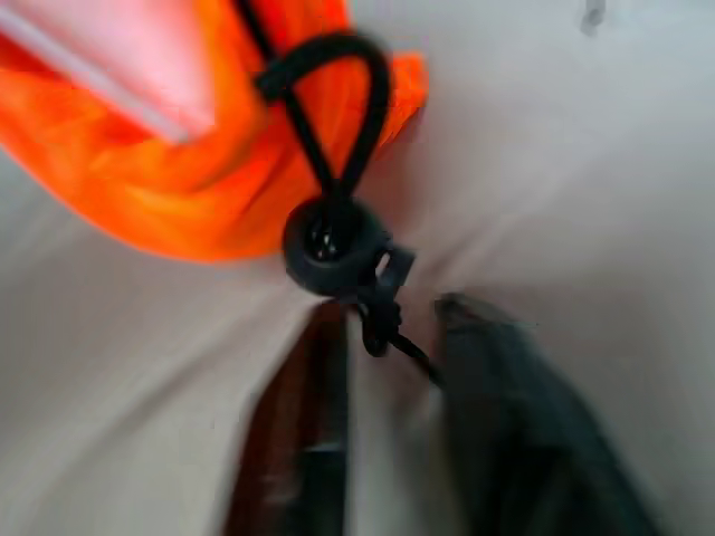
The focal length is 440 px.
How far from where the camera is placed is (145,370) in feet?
0.397

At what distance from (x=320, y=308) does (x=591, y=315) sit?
59 millimetres

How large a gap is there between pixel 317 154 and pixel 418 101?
0.076 meters

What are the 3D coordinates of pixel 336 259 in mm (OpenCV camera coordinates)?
(-3, -2, 89)

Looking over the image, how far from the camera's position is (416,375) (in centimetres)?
10.0

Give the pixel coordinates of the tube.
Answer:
[92, 74]

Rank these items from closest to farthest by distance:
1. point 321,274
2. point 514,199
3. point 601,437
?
point 601,437 < point 321,274 < point 514,199

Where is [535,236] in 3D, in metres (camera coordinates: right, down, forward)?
(0.047, -0.008, 0.113)

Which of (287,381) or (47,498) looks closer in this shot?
(287,381)

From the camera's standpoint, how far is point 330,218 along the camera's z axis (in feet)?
0.292

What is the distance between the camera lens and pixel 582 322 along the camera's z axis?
95mm

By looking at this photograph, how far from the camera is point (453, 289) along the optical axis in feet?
0.361

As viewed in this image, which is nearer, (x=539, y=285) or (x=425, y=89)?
(x=539, y=285)

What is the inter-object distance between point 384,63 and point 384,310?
0.158ft

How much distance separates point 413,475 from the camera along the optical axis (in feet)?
0.274

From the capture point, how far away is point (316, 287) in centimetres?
9.0

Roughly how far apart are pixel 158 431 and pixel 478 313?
0.083 metres

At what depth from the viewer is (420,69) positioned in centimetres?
15.5
